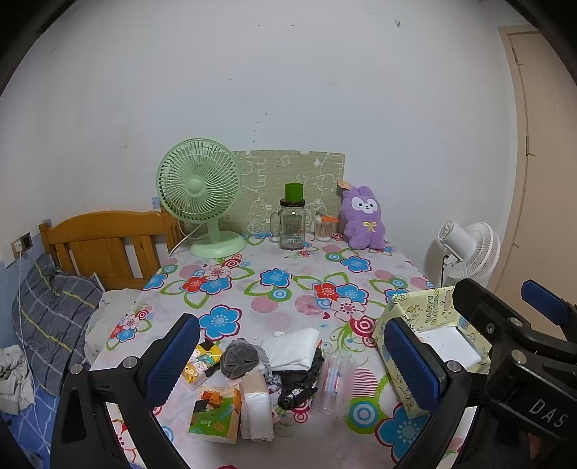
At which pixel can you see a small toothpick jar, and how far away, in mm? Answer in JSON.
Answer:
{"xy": [322, 229], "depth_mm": 706}

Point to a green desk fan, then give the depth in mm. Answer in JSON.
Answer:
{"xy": [202, 194], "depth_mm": 481}

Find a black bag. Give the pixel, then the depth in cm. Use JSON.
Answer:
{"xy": [299, 382], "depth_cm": 22.3}

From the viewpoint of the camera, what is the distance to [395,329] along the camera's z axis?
0.098 meters

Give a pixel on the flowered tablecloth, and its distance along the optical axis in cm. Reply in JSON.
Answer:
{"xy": [273, 288], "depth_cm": 47.6}

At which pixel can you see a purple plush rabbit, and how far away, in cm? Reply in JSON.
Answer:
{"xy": [360, 218], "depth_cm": 65.6}

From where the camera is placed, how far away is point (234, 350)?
263 millimetres

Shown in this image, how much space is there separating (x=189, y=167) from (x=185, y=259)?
0.264 meters

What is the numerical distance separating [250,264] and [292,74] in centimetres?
61.7

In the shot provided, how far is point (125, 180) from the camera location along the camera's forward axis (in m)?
0.632

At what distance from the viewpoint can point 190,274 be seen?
0.515 m

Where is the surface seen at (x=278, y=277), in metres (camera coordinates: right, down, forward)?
(-0.030, 0.058, 0.517)

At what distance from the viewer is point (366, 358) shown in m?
0.302

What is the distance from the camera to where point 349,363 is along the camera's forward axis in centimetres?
27.5

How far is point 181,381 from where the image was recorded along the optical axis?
250 mm

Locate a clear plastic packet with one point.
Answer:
(332, 378)

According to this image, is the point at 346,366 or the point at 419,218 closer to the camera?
the point at 346,366

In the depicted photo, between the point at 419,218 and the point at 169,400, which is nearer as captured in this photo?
the point at 169,400

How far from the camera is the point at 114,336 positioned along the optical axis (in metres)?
0.298

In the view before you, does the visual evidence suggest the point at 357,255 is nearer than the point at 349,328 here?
No

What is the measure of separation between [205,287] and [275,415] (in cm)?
33.0

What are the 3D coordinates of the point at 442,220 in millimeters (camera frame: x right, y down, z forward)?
(670, -139, 813)

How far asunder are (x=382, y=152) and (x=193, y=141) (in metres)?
0.614
